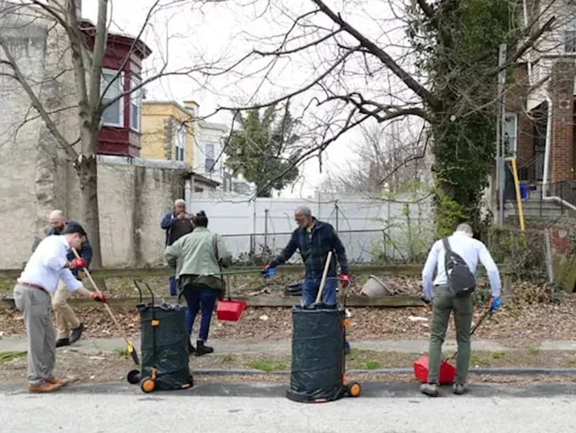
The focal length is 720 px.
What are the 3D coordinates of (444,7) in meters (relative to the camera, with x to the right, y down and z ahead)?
(2.88, -3.84, 13.42)

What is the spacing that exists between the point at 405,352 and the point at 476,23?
7.45m

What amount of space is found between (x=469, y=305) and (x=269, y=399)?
7.04 ft

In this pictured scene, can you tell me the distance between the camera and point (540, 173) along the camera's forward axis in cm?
2207

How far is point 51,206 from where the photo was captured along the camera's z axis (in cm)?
1848

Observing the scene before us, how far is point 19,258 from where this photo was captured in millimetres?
18636

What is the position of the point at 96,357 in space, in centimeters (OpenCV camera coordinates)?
(-238, 176, 889)

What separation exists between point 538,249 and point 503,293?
214 cm

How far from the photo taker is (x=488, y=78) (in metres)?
12.6

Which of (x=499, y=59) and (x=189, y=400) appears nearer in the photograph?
(x=189, y=400)

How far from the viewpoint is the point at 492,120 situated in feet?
46.9

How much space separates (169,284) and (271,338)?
2.60 metres

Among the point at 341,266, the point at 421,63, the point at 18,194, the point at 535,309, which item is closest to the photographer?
the point at 341,266

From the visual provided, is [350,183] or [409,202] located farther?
[350,183]

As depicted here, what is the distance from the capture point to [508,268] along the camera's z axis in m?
11.5

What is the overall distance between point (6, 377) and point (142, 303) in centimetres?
179

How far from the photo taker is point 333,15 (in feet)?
40.3

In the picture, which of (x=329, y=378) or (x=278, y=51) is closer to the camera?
(x=329, y=378)

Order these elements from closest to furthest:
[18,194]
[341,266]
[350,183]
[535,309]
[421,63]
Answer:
[341,266], [535,309], [421,63], [18,194], [350,183]

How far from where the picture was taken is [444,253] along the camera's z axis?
277 inches

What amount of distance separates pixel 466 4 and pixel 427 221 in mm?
4520

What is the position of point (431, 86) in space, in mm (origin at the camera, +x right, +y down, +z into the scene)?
(2670, -2413, 13475)

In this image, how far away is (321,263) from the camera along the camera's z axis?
28.4 feet
